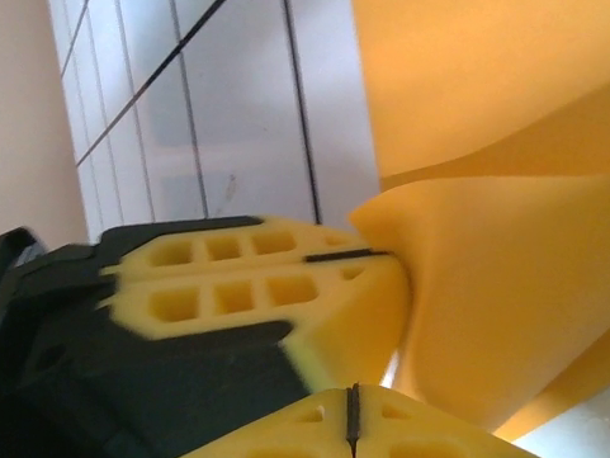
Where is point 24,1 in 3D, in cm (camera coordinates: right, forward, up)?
(-32.1, 59.8, 26.1)

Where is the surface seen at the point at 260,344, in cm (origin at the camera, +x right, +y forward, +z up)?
(-0.8, 9.0, -2.1)

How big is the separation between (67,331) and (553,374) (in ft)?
0.31

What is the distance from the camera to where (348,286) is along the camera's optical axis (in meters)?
0.11

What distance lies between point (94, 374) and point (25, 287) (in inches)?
1.53

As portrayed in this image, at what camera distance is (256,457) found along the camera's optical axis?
0.07 meters

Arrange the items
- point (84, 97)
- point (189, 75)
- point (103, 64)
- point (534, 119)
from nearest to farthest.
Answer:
point (534, 119)
point (189, 75)
point (103, 64)
point (84, 97)

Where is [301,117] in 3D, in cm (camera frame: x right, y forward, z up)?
(-0.1, 15.5, 3.4)

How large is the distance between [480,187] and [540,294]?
24 millimetres

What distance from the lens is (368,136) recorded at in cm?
12.8

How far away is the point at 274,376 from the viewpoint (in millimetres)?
93

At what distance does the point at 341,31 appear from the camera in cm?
13.1

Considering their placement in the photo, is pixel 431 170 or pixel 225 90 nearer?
pixel 431 170

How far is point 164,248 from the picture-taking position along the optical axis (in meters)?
0.12

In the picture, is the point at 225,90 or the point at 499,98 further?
the point at 225,90

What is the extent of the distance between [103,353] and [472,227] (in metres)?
0.07

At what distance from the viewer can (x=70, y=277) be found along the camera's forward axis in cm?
11.4

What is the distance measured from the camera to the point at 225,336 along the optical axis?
0.09m

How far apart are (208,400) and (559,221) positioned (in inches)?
2.75

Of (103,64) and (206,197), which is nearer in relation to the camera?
(206,197)

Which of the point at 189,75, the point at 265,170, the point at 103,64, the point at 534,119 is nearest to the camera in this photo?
the point at 534,119

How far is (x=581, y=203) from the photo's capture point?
78mm
